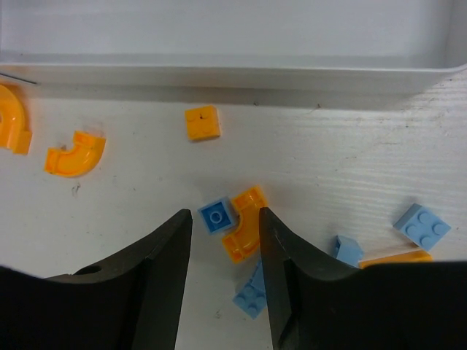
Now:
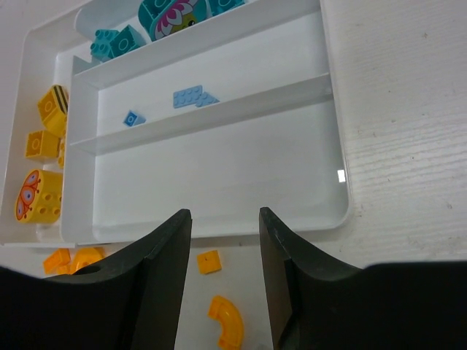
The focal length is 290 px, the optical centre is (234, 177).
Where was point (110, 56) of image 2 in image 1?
out of view
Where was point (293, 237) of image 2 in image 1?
on the gripper
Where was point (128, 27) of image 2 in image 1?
out of view
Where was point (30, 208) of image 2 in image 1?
out of view
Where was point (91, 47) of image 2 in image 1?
out of view
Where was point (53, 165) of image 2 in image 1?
out of view
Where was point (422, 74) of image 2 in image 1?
out of view
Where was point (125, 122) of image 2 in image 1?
out of view
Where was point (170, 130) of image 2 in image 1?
out of view
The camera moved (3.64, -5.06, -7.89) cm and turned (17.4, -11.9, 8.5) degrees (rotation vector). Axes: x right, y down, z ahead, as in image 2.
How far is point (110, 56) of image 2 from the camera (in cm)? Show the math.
Same point in image 1: out of view, so can't triangulate
Depth: about 31.5 cm
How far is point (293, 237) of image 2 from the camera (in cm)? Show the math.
Same point in image 1: it moves with the camera, so can't triangulate
Depth: about 10.1 cm
